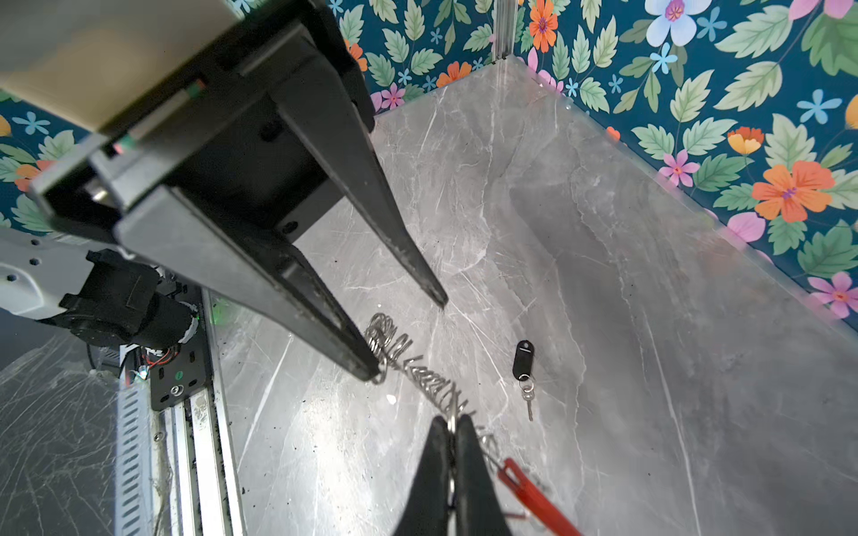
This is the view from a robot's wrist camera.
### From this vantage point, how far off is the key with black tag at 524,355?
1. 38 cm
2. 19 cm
1.

